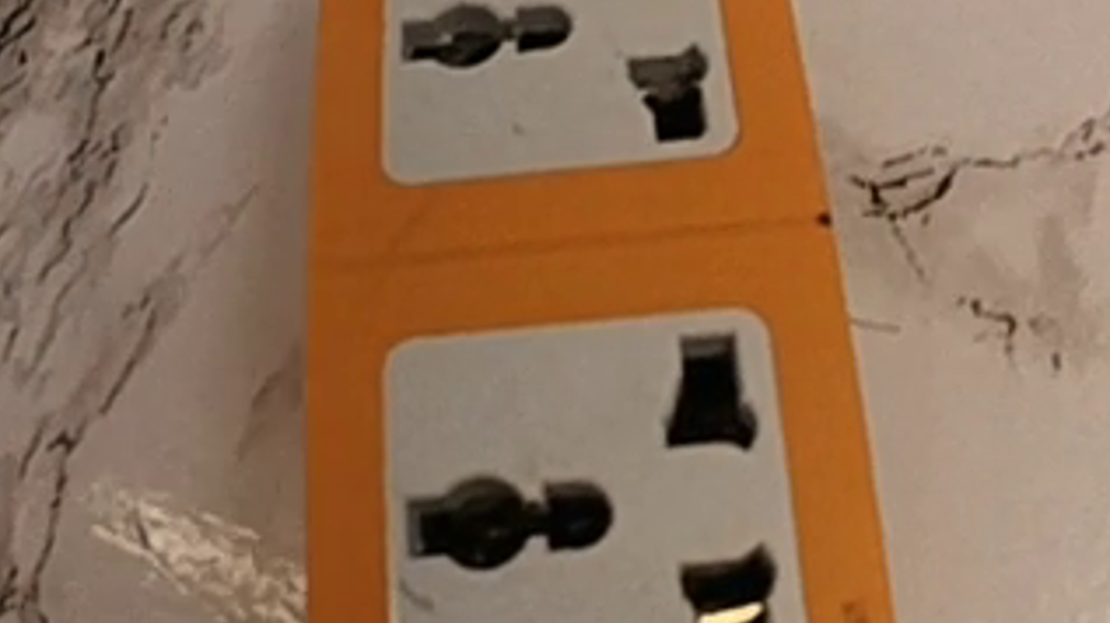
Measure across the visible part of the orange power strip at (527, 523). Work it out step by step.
True span ≈ 4.7 cm
Opposite edges: (313, 540), (872, 498)
Apparent span = √((872 - 313)² + (540 - 498)²) = 561 px
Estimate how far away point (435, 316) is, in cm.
10.4
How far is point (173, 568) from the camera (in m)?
0.13
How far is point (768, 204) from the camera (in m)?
0.11
